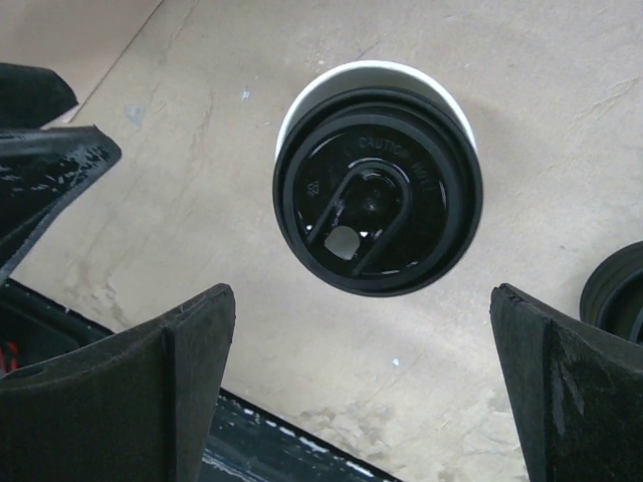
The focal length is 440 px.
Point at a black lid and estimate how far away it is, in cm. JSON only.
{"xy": [378, 185], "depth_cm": 17.2}
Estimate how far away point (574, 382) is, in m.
0.091
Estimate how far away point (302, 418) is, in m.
0.352
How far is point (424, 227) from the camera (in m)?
0.173
